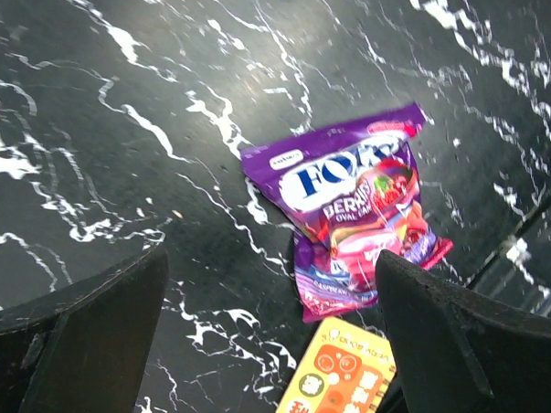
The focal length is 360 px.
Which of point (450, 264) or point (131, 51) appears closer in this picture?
point (131, 51)

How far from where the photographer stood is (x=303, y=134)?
10.58 inches

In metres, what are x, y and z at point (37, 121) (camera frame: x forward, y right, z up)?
(0.265, -0.178, 0.063)

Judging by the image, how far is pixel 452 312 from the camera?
8.4cm

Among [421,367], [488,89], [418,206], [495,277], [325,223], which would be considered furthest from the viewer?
[495,277]

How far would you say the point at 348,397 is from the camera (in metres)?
0.304

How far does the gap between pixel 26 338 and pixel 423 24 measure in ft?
1.076

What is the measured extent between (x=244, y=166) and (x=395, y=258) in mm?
156

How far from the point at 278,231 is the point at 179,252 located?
0.081m

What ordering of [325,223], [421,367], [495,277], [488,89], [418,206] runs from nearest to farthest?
[421,367] → [325,223] → [418,206] → [488,89] → [495,277]

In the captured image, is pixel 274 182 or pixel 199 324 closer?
pixel 274 182

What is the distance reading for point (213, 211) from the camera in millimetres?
286

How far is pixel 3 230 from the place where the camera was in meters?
0.270

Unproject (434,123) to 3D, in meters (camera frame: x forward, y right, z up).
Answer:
(0.299, 0.133, 0.069)

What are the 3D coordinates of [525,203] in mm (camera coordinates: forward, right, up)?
(316, 223, 3)

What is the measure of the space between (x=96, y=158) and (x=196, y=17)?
0.428ft

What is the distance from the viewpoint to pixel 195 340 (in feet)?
0.969

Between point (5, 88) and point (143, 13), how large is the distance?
0.379ft

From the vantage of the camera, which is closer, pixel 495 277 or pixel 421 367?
pixel 421 367

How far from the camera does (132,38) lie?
26.7cm

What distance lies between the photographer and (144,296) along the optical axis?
122 millimetres

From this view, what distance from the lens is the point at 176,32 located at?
0.270 meters

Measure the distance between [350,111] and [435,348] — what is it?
0.752 feet
